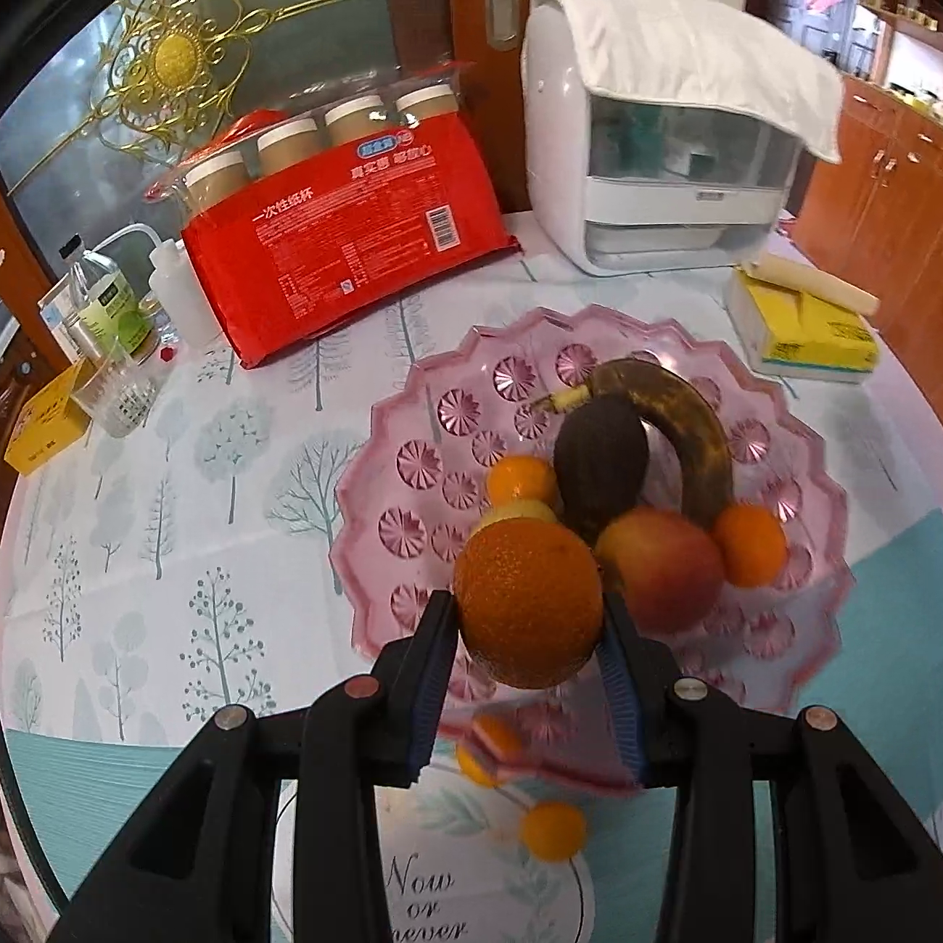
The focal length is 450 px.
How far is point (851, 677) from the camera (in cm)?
21.9
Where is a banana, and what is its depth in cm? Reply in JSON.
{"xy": [664, 397], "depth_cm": 25.3}
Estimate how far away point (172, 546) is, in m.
0.276
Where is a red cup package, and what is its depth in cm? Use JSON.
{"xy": [370, 198], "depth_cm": 30.2}
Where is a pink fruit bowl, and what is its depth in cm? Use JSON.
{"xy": [410, 495], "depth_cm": 24.5}
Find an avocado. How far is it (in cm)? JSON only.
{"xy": [600, 450], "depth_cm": 24.5}
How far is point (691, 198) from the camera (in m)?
0.309
